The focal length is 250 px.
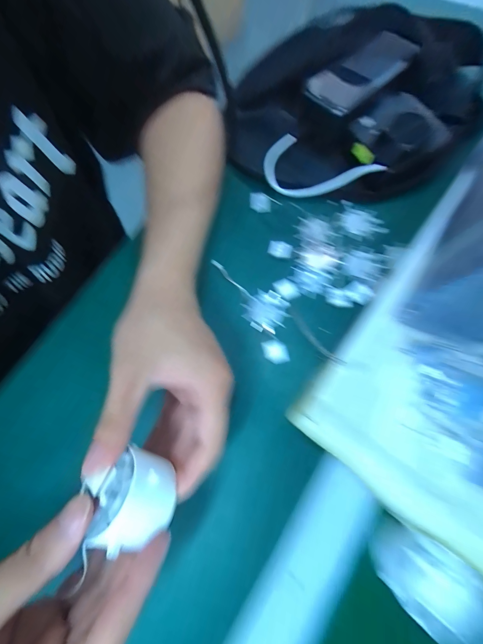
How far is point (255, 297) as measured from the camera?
0.842 ft

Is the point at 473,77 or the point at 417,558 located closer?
the point at 417,558

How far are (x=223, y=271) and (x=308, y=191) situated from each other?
11.3 cm

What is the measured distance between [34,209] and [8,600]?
0.238 meters

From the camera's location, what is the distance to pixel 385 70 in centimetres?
27.4

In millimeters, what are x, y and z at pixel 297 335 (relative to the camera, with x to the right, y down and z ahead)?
(53, 14, 238)

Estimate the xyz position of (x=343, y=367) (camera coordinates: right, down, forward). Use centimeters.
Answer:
(8.5, 3.8, 21.1)

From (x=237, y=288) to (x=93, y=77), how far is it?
19.5cm

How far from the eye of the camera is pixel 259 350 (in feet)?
0.798

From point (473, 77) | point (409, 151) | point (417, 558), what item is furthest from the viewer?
point (473, 77)

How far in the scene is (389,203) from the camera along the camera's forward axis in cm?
28.0

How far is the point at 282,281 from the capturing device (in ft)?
0.855

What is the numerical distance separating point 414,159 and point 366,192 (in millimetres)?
49

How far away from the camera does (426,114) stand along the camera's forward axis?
255mm

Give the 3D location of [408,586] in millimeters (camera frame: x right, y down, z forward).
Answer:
(114, 181, 173)

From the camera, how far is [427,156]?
26.1cm

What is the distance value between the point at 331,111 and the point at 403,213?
0.127 meters

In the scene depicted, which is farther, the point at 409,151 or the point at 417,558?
the point at 409,151

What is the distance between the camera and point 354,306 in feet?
0.813

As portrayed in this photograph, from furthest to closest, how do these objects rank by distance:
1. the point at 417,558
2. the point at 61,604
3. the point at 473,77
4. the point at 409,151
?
the point at 473,77 → the point at 409,151 → the point at 417,558 → the point at 61,604

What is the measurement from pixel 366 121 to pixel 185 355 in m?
0.305

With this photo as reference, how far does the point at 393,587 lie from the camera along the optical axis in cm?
17.6
